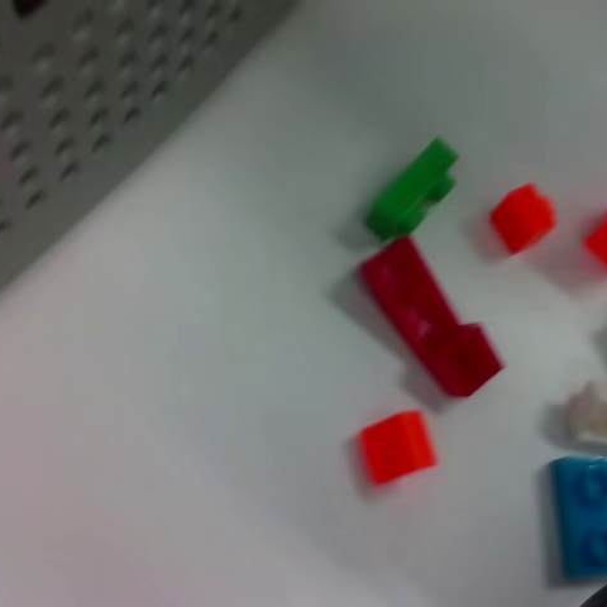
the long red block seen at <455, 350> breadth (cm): 1.6
